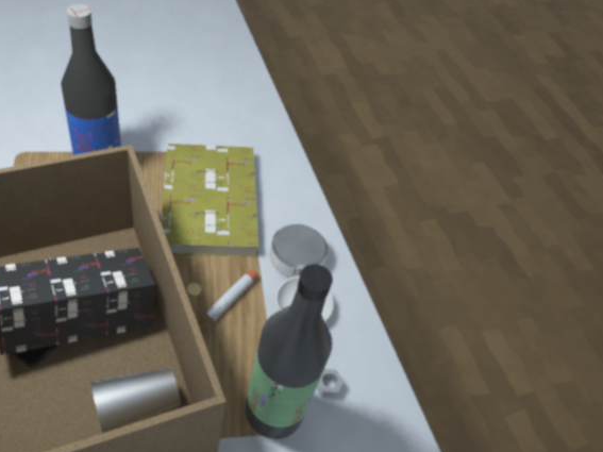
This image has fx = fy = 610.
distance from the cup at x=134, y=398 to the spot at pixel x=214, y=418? 123 millimeters.
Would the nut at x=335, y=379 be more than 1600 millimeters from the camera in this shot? No.
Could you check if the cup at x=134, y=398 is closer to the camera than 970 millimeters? Yes.
